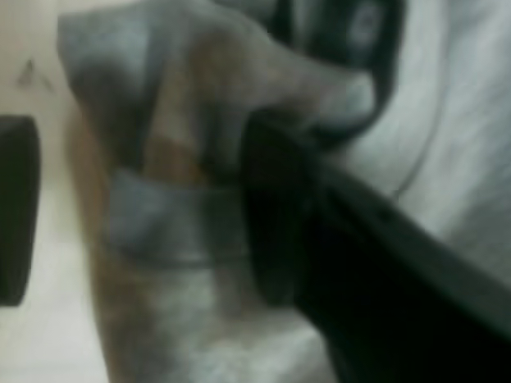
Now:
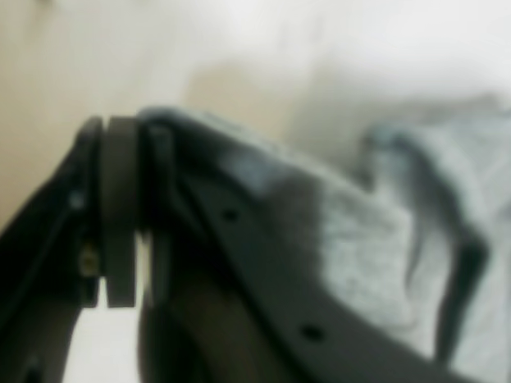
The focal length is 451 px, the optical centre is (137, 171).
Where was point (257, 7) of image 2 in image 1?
out of view
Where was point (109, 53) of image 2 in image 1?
out of view
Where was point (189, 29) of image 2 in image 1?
out of view
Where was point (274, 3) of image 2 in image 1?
out of view
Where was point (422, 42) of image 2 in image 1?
out of view
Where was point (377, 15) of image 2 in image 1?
out of view
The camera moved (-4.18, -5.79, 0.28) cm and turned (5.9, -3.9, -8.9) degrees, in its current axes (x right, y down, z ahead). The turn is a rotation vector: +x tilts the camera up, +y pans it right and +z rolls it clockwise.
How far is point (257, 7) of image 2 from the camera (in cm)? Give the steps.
In image 1: out of view, so can't triangulate
Depth ≈ 21.8 cm
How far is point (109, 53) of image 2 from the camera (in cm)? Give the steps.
In image 1: out of view, so can't triangulate
Depth ≈ 22.8 cm
